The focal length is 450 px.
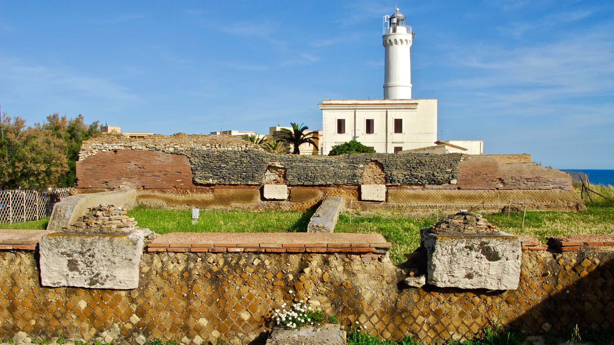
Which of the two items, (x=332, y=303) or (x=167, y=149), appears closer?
(x=332, y=303)

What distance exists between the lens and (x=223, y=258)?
3840mm

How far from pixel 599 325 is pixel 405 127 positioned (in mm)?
32058

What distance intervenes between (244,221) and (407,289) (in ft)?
24.5

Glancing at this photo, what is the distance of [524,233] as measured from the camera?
905 cm

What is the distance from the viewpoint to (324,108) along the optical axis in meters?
34.8

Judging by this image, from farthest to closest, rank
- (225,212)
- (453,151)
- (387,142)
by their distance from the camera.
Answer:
(387,142) > (453,151) > (225,212)

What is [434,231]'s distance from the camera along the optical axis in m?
3.88

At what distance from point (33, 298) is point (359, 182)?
11.4 metres

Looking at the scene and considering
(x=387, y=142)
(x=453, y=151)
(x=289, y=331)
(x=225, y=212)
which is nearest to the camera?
(x=289, y=331)

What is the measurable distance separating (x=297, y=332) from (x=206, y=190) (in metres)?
11.2

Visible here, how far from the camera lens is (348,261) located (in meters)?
3.83

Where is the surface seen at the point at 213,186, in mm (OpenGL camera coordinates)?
(-2915, -424, -14219)

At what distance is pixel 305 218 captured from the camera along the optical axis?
39.8 feet

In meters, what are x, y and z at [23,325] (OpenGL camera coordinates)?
(-2.40, -1.29, -3.85)

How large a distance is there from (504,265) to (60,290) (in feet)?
12.0

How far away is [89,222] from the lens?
150 inches

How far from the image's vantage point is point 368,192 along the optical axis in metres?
14.4

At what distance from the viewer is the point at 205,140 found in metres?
14.5

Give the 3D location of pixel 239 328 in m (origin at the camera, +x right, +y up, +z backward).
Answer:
(-0.56, -1.29, -3.76)

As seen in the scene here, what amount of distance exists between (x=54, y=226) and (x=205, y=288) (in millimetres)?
7593

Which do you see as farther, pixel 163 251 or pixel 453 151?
pixel 453 151

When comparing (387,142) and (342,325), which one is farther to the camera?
(387,142)
